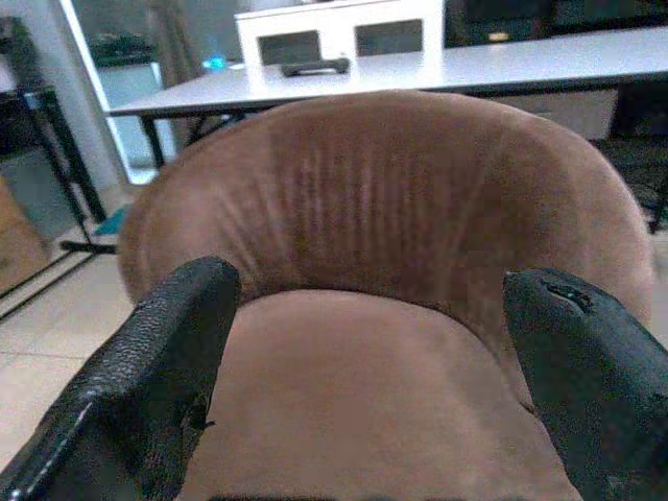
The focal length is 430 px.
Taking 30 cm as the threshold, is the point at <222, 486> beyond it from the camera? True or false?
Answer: true
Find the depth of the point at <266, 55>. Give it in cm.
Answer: 150.1 cm
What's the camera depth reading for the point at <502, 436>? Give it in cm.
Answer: 55.4 cm
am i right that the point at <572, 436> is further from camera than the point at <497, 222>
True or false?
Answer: false
